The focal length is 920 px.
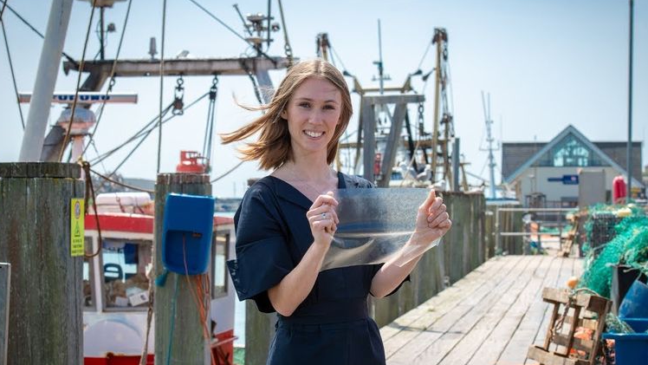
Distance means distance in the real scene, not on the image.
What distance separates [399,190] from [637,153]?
6610 cm

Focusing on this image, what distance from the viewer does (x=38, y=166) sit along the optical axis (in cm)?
400

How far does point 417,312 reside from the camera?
31.6 ft

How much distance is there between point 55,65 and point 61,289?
73.0 inches

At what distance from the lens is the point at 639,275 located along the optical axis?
6781 mm

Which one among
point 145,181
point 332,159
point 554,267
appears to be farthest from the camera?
point 145,181

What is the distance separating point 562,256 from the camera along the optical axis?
20.1 metres

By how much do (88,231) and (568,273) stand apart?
27.9ft

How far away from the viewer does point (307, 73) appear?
2.49m

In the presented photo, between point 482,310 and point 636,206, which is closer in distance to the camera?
point 482,310

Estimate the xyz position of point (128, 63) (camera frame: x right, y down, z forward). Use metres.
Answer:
(-3.23, -1.96, 15.34)

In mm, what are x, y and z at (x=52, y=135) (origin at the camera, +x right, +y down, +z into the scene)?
(-3242, -558, 11050)

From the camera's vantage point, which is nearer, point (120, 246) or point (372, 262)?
point (372, 262)

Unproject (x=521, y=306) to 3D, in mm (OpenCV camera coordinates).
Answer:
(2241, 1402, 10363)

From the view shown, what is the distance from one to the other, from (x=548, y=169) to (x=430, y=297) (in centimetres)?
5402

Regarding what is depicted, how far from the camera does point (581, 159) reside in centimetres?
6291

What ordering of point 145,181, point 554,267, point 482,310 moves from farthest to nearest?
point 145,181 → point 554,267 → point 482,310

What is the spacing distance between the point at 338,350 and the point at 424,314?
23.8 ft

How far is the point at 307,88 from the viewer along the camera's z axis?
2.49 m

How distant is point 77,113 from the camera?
36.8 feet

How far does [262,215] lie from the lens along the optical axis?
7.82 feet

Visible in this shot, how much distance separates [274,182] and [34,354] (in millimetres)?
1996

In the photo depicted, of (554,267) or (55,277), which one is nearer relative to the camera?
(55,277)
